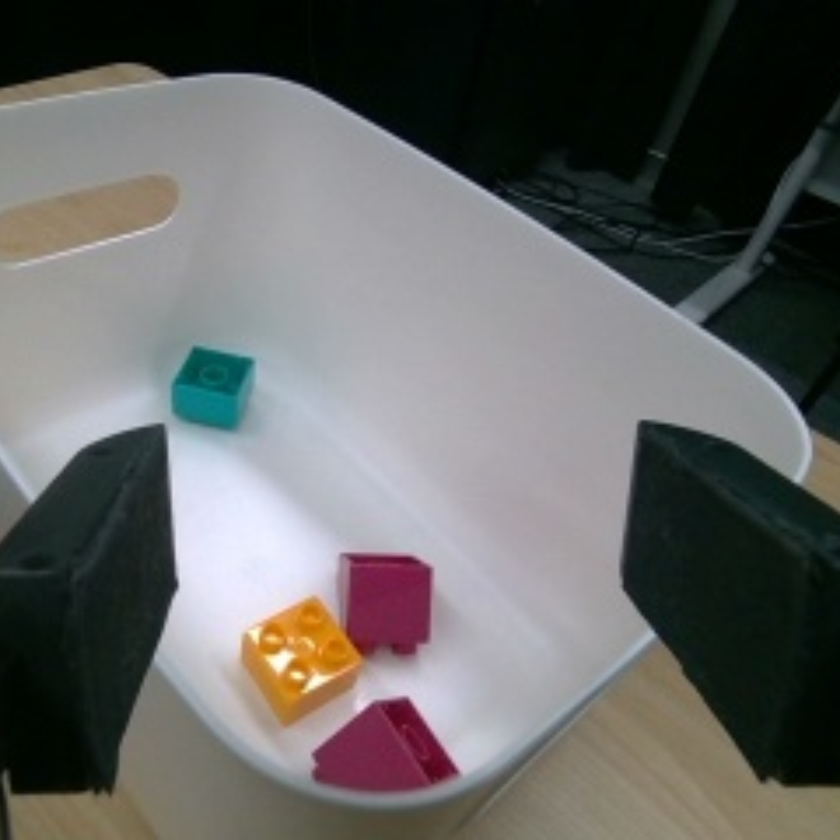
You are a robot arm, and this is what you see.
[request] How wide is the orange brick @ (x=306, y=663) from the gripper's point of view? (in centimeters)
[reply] My estimate is 3.7 cm.
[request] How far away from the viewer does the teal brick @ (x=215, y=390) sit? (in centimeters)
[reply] Its depth is about 35.1 cm.
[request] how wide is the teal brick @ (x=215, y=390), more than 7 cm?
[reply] nope
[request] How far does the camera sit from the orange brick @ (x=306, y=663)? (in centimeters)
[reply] 26.2 cm or so.
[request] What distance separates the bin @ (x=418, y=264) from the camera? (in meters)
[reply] 0.300 m from the camera.
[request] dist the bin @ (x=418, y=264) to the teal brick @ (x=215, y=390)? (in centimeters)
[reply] My estimate is 11.2 cm.
